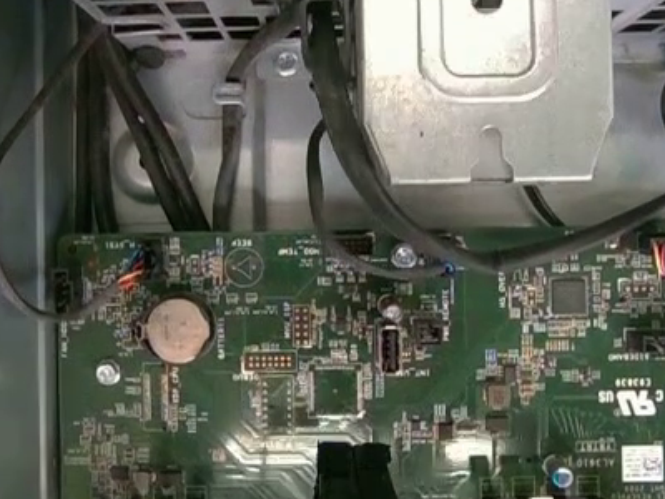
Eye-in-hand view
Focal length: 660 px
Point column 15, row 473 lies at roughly 18.8 cm from the camera.
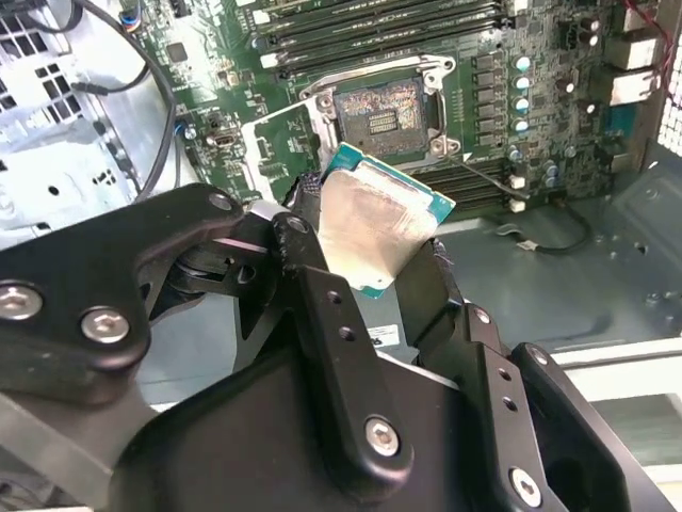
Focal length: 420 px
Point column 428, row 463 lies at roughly 7.0 cm from the camera.
